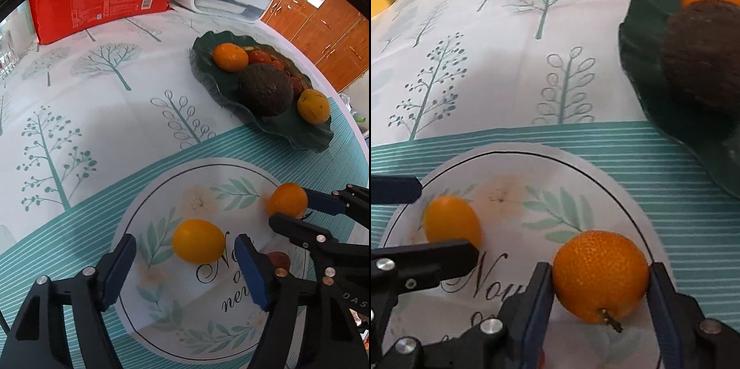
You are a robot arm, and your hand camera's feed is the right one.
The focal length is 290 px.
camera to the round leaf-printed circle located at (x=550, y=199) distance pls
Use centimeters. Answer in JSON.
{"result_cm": 15.9}

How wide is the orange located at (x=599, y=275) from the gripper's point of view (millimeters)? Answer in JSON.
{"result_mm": 38}

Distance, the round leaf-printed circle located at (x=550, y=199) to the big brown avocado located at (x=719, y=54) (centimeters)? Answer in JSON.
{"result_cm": 11.3}

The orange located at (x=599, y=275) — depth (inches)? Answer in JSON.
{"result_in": 4.1}

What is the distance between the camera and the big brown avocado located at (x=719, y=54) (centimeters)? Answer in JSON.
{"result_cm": 11.2}

